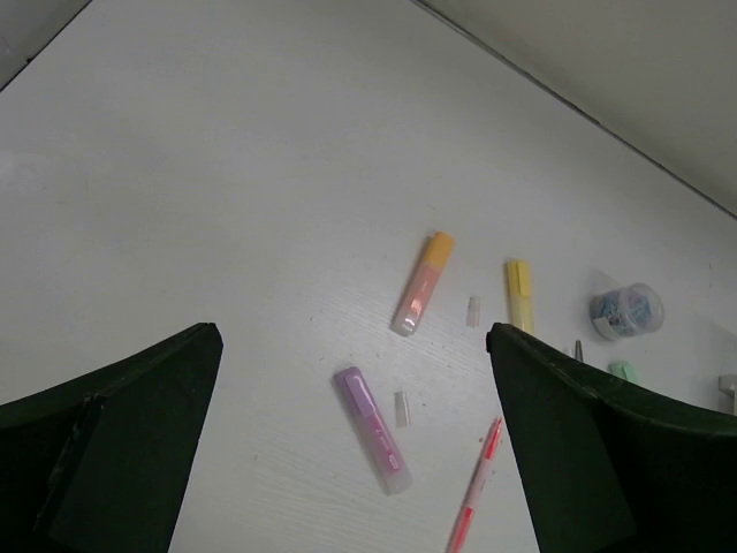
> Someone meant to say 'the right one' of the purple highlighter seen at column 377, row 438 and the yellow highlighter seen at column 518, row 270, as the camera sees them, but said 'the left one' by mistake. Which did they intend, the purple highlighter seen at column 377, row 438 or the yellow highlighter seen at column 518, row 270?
The yellow highlighter
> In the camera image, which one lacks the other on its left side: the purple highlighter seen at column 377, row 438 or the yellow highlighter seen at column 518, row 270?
The purple highlighter
